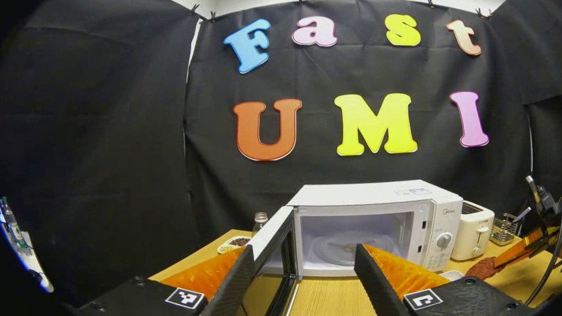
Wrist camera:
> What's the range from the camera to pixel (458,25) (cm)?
61.1 centimeters
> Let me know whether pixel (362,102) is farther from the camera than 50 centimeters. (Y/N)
Y
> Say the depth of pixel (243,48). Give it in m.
0.921 meters
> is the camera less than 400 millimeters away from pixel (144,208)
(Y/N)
N
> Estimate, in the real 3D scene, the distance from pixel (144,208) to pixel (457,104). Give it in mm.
1389 millimeters
